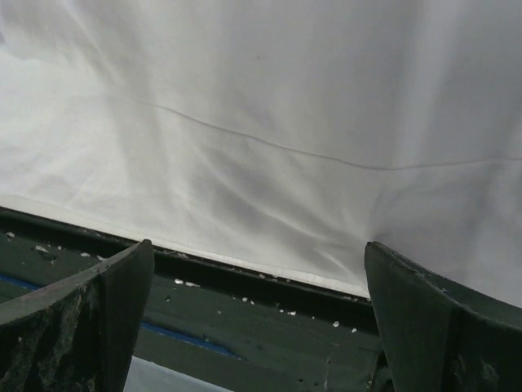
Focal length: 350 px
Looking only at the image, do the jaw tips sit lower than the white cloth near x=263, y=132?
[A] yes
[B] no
A
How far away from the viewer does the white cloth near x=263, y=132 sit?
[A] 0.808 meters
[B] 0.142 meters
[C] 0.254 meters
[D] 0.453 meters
B
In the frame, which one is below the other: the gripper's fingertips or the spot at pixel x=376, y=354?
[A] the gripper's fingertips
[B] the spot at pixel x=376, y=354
B
